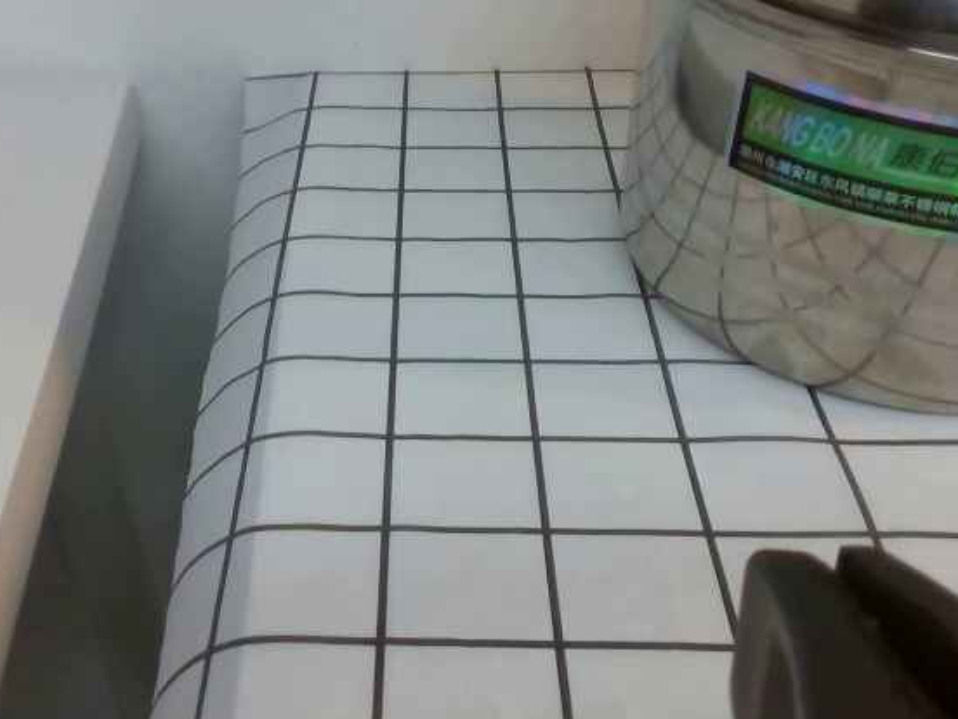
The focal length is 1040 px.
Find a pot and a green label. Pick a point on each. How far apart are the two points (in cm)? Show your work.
Pot: pixel (797, 174), depth ≈ 31.3 cm
Green label: pixel (898, 169), depth ≈ 29.5 cm
Gap in the image plane ≈ 2.1 cm
Depth gap = 31.3 - 29.5 = 1.8 cm
Total distance = sqrt(gap in the image plane^2 + depth gap^2) = sqrt(2.1^2 + 1.8^2) = 2.8 cm
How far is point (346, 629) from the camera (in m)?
0.273
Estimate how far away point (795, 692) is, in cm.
8.6
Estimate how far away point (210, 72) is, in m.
0.506
